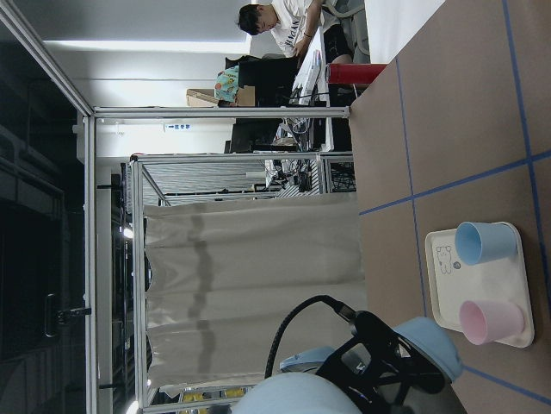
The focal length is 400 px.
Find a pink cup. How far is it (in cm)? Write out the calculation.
Location: (488, 321)
Opposite edges: (492, 301), (492, 341)
Apparent size = 341 - 301 = 40 px
Real size ~ 6.7 cm
Distance = focal length * real size / apparent size = 400 * 6.7 / 40 = 67.0 cm
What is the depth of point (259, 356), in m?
1.895
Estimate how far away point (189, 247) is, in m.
1.914
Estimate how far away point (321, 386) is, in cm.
22.4
